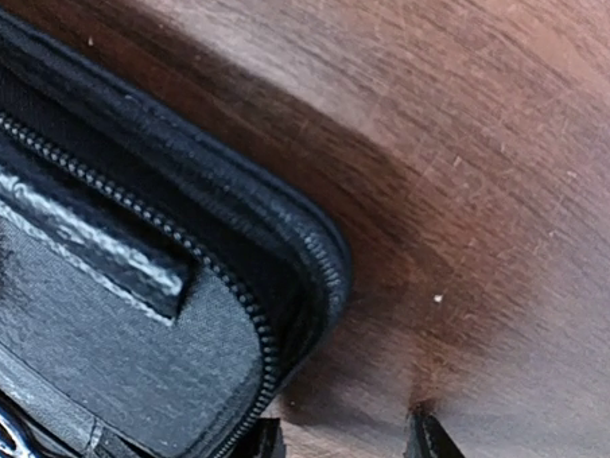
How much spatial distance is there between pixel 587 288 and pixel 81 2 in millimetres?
110

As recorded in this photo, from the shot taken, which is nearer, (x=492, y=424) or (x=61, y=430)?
(x=492, y=424)

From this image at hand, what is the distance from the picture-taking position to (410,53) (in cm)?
6.5

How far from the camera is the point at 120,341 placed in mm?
95

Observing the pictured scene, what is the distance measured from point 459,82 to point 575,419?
3.17 inches

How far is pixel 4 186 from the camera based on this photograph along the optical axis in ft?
0.232

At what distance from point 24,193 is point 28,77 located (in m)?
0.021

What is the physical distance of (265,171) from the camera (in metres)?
0.077

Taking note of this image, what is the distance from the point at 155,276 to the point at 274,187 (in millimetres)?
25

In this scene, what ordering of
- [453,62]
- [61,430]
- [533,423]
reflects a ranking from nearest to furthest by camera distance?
[453,62]
[533,423]
[61,430]

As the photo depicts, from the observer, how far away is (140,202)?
2.65 inches

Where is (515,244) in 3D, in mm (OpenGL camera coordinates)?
(36, -3, -74)

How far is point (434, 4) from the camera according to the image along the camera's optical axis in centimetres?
6.1

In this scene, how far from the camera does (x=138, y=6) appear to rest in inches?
2.80

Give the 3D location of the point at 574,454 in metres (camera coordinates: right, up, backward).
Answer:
(0.066, -0.058, -0.091)

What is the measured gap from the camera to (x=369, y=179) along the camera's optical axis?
75mm

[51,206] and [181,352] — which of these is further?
[181,352]

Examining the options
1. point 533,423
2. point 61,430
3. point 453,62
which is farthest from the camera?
point 61,430

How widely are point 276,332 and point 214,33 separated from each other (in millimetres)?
50

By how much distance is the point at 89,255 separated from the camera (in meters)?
0.074

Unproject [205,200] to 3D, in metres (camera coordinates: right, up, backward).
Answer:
(-0.016, 0.004, -0.072)
